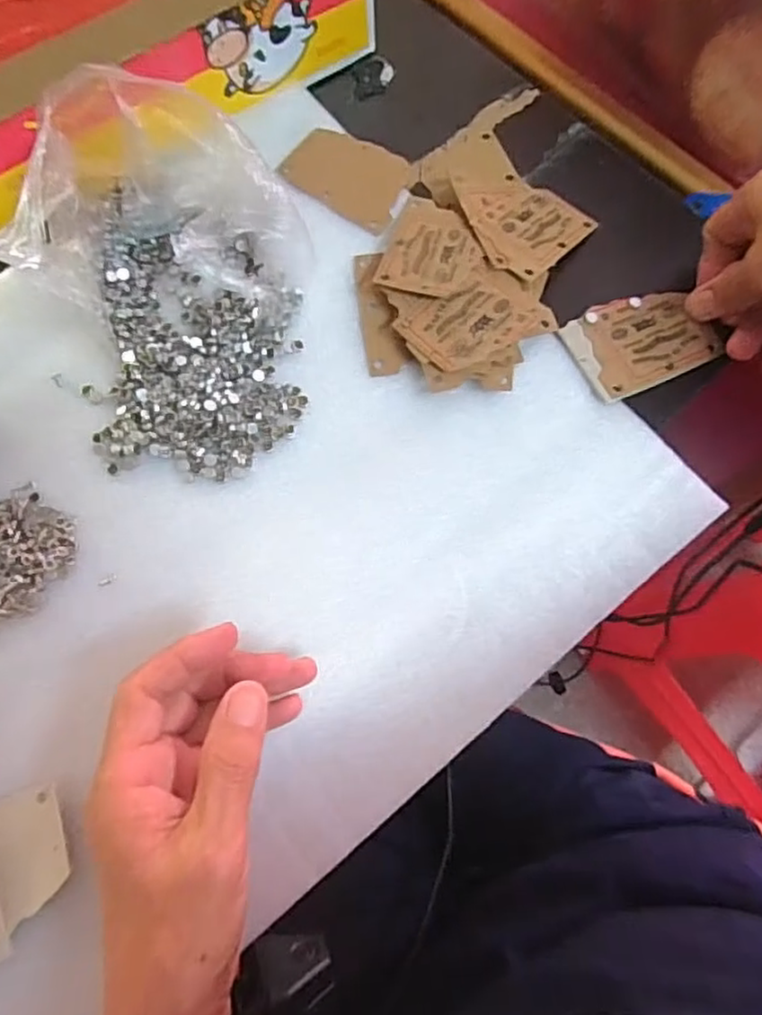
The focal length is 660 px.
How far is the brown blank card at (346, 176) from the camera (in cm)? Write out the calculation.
Endpoints: (285, 157), (388, 222)
Physical size: about 7.4 cm
Size in the image = sqrt((388 - 285)^2 + (222 - 157)^2) = 122 px
Depth = focal length * physical size / size in the image = 660 * 7.4 / 122 = 40.0 cm
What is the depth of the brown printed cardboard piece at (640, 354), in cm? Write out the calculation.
Endpoints: (587, 382), (712, 325)
Physical size: about 7.8 cm
Size in the image = sqrt((712 - 587)^2 + (382 - 325)^2) = 137 px
Depth = focal length * physical size / size in the image = 660 * 7.8 / 137 = 37.6 cm
